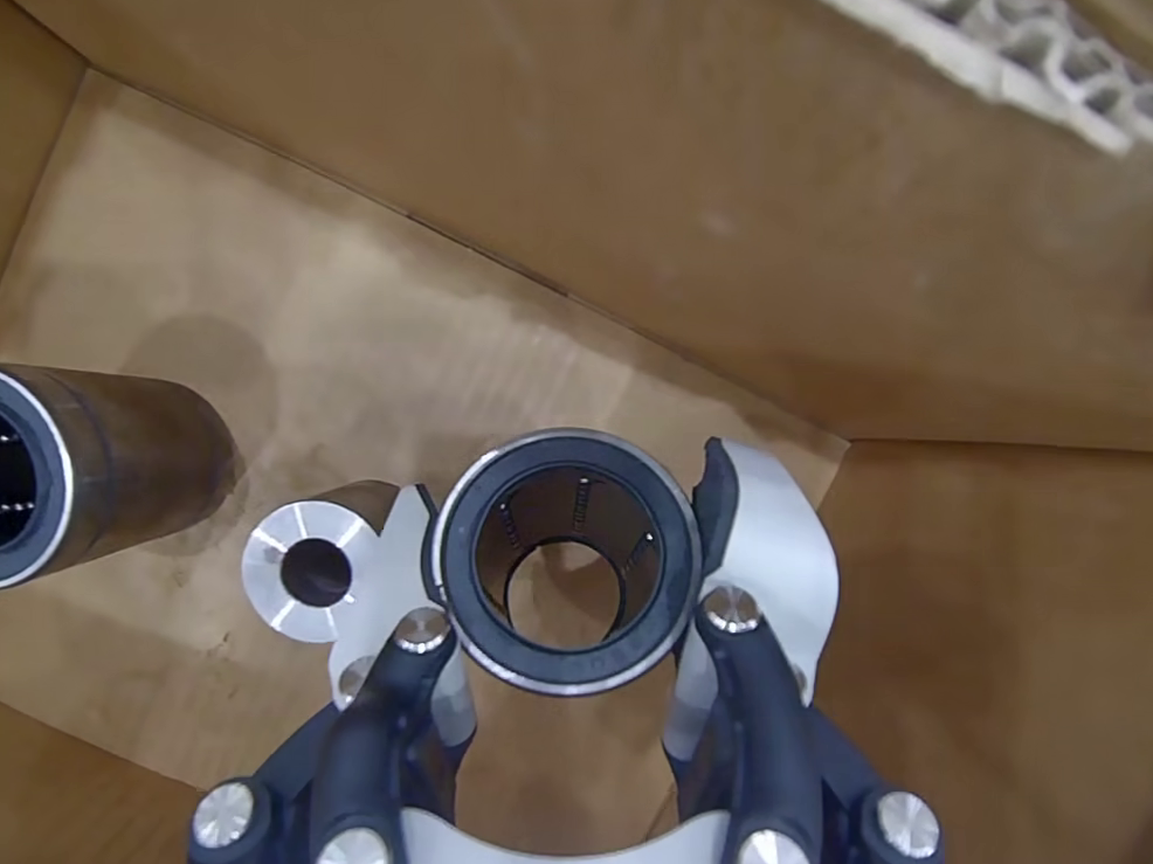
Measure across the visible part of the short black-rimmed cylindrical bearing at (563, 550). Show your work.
True size ≈ 4.9 cm
Endpoints: (510, 443), (628, 681)
Apparent size = √((628 − 510)² + (681 − 443)²) = 266 px
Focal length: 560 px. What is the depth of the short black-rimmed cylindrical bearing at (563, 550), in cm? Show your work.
Distance from the camera = focal length × true size ÷ apparent size = 560 × 4.9 ÷ 266 = 10.3 cm
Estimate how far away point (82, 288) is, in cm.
17.2
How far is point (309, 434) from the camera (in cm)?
18.3
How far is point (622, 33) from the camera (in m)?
0.060
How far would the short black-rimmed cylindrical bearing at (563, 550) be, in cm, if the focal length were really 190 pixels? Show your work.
Distance from the camera = focal length × true size ÷ apparent size = 190 × 4.9 ÷ 266 = 3.5 cm
